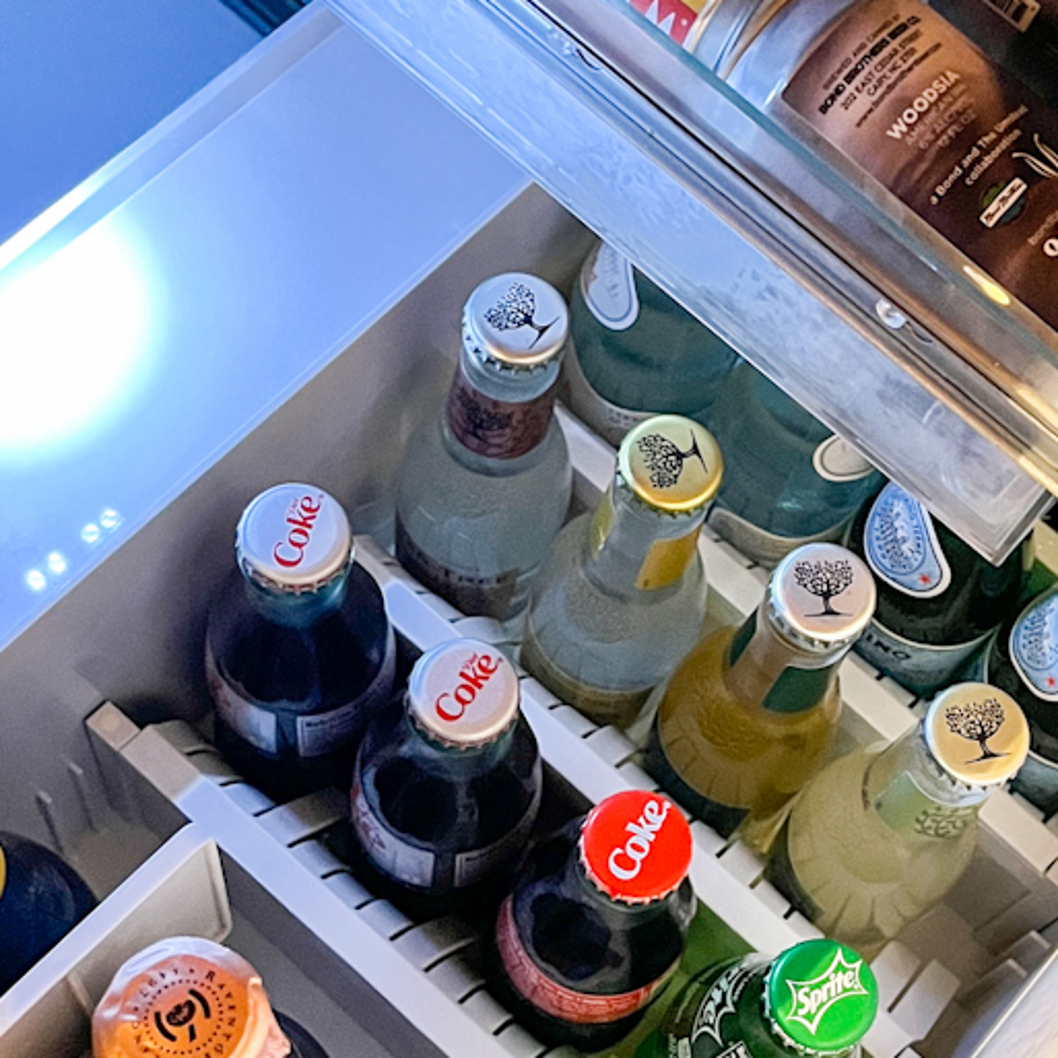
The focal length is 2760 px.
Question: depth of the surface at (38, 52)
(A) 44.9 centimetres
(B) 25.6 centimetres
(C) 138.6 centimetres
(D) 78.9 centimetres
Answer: D

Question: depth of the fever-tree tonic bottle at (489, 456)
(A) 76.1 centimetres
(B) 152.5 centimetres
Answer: A

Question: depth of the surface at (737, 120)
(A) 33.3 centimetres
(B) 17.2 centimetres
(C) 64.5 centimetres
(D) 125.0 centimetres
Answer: C

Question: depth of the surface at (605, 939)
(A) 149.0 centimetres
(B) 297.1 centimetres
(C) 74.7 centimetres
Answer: C

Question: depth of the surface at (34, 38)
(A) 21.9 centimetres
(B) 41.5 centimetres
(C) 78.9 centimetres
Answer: C

